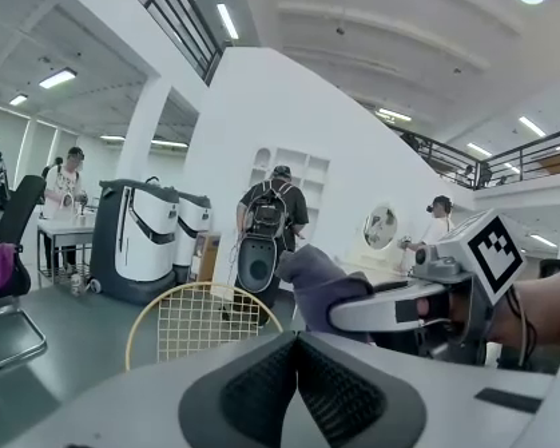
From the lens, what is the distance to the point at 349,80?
514.4 centimetres

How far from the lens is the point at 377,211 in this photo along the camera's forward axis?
2425 mm

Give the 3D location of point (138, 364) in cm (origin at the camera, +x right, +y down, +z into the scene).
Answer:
(-92.3, 88.8, 99.3)

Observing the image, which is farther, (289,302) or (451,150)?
(451,150)

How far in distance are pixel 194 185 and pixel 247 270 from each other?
1.66 metres

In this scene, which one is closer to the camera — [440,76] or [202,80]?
[202,80]

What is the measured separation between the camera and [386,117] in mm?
5542

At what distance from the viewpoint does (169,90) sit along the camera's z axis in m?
2.10

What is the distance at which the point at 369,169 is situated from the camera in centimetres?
241.3

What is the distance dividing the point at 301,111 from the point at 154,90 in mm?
1849

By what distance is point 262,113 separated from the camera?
2.59 meters

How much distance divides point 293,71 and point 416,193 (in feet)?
8.14

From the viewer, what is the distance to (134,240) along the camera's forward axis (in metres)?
1.52

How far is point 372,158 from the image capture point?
241.1cm

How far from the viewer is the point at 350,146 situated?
2.43 meters

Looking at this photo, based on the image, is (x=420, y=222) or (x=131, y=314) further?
(x=420, y=222)

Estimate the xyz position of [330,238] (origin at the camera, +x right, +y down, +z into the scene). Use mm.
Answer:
(631, 183, 2454)

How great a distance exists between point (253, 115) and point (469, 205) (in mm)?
4701

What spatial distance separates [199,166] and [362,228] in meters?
2.37

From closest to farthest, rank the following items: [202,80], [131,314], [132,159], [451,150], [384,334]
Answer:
[384,334] < [131,314] < [132,159] < [202,80] < [451,150]

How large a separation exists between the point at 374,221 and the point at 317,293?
2.57m

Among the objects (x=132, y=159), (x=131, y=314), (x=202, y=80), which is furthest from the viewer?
(x=202, y=80)

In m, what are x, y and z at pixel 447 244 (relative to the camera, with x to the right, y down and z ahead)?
(0.159, 0.018, 0.157)
